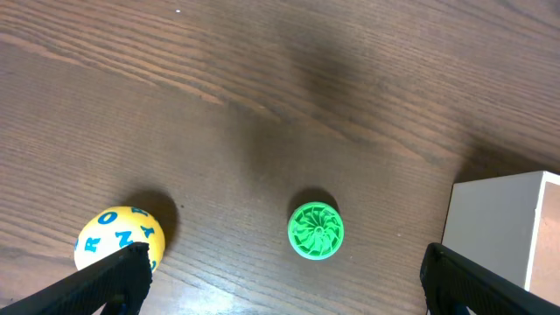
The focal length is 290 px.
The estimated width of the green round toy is 50mm.
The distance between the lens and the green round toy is 257mm.
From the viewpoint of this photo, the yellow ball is 219mm away.
